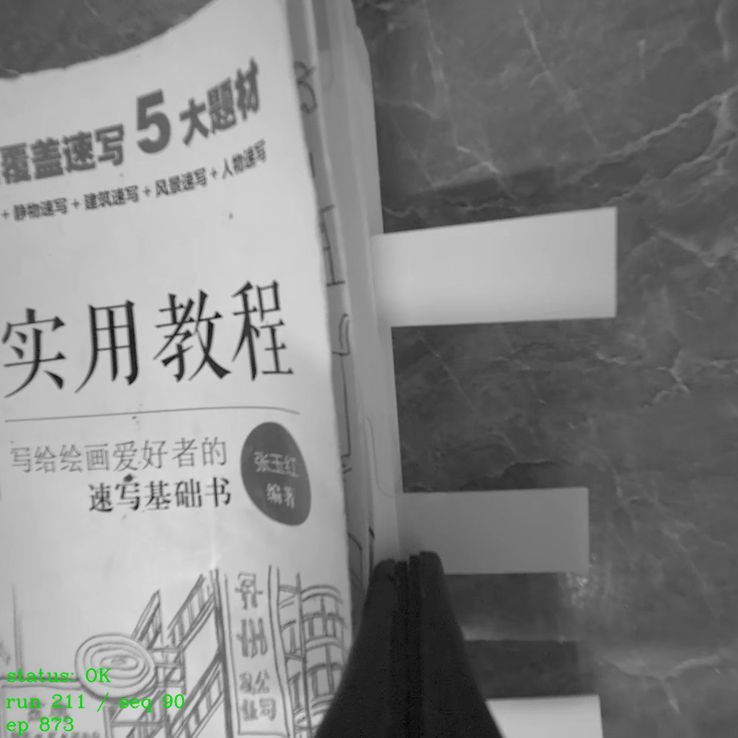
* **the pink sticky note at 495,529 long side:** 4.6 centimetres
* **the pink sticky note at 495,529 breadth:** 2.0 centimetres
